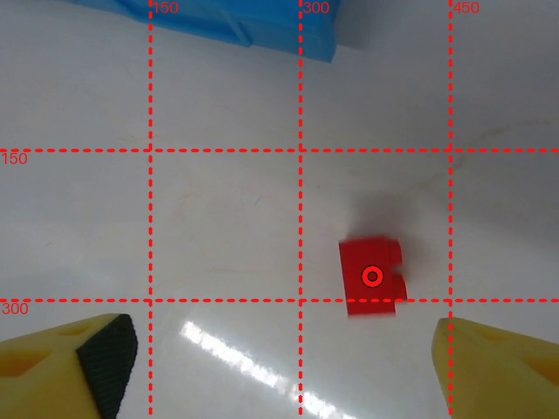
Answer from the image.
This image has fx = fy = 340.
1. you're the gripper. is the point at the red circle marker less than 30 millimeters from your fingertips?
Nope.
